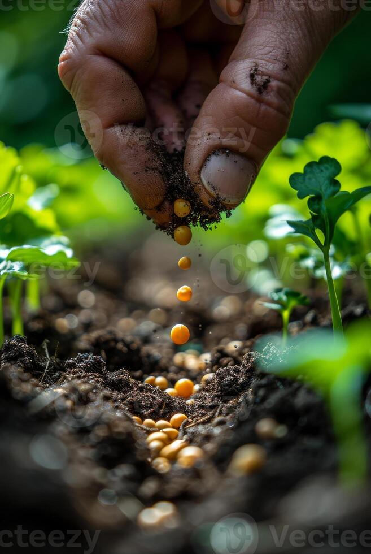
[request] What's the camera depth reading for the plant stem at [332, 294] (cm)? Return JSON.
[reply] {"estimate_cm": 21.7}
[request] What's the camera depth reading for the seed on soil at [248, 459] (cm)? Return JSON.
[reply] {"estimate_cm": 17.5}
